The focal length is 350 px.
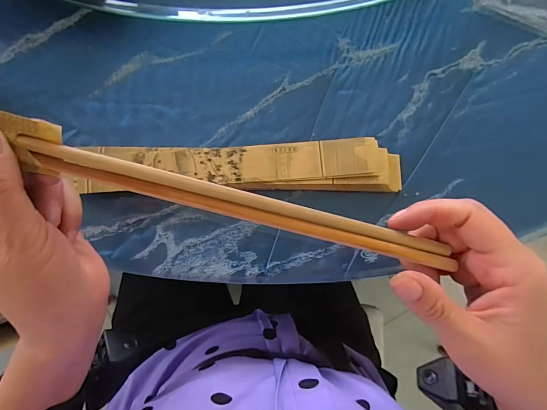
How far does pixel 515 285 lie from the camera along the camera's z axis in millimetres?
187

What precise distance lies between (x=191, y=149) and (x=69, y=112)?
0.121 m

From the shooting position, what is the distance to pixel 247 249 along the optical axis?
0.957 ft

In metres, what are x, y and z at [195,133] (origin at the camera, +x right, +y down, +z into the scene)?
(-0.069, -0.063, 0.300)

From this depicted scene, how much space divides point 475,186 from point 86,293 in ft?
1.025

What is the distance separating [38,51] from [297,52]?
239 mm

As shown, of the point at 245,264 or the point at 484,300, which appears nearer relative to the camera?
the point at 484,300

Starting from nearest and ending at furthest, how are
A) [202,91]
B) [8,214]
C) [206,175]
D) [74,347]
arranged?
[8,214], [74,347], [206,175], [202,91]

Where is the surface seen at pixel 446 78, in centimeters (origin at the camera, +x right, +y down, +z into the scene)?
(15.4, -11.4, 32.8)

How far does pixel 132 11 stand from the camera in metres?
0.302

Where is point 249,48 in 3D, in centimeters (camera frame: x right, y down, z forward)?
(-2.3, -14.3, 31.7)

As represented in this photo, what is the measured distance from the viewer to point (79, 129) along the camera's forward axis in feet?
0.963

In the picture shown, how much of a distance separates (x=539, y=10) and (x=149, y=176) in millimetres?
385

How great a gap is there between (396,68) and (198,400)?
32.6cm

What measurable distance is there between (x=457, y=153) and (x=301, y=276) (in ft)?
0.565

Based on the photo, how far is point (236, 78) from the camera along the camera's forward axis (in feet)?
1.025

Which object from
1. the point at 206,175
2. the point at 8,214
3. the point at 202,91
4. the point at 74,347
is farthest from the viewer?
the point at 202,91

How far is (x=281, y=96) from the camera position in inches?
12.40

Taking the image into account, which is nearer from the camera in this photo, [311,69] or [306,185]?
[306,185]

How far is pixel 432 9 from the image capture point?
338mm

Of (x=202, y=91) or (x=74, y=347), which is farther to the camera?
(x=202, y=91)

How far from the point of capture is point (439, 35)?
1.098ft

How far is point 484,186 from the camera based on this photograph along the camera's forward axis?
316mm
